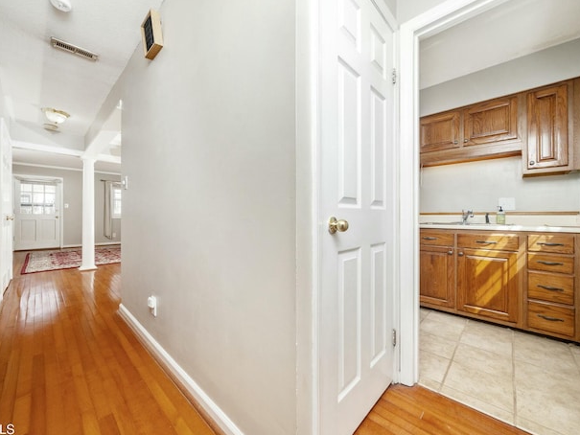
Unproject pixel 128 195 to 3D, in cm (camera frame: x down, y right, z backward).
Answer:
(-19, -147, -221)

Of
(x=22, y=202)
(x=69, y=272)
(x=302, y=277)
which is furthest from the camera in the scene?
(x=22, y=202)

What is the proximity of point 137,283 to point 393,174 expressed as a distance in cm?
212

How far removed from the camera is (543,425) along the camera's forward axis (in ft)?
3.71

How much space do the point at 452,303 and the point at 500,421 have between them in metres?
1.31

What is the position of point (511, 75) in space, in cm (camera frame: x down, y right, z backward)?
(-135, 210, -240)

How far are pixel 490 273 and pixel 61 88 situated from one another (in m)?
4.82

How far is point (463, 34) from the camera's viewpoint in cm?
204

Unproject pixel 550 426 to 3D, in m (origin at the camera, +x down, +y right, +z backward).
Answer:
(0.95, 1.18, -1.13)

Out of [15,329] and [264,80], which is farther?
[15,329]

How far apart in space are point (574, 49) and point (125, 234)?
4255mm

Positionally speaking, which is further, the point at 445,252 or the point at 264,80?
the point at 445,252

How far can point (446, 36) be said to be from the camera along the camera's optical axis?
2.06 m

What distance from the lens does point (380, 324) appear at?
1.24 metres

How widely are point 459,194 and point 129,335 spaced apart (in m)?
3.54

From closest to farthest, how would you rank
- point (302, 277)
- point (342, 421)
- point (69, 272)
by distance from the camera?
point (302, 277), point (342, 421), point (69, 272)

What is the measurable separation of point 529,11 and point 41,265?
7.34 metres

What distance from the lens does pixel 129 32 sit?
1.96 m

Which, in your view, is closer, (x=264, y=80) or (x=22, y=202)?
(x=264, y=80)

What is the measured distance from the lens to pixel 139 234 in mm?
1998

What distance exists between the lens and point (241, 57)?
1023 mm

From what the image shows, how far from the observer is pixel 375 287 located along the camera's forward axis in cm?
118

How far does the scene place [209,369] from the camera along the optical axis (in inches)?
47.1
